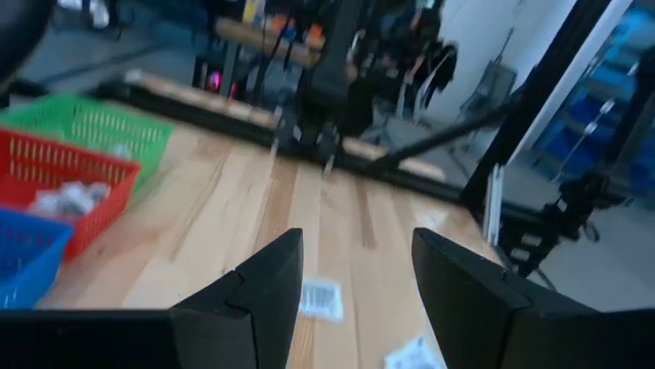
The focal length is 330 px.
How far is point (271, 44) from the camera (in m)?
1.78
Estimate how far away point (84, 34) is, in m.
3.39
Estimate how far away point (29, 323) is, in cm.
3.5
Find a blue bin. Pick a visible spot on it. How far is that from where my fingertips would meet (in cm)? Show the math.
Where the fingertips would meet: at (360, 245), depth ≈ 11.0 cm
Blue bin: at (35, 237), depth ≈ 26.4 cm
Forward = object depth - fingertip depth = 26.4 - 11.0 = 15.4 cm
Right of the fingertips ≈ -24.7 cm
Down from the fingertips ≈ 2.1 cm
Total distance = √(forward² + right² + down²) = √(15.4² + (-24.7)² + 2.1²) = 29.2 cm
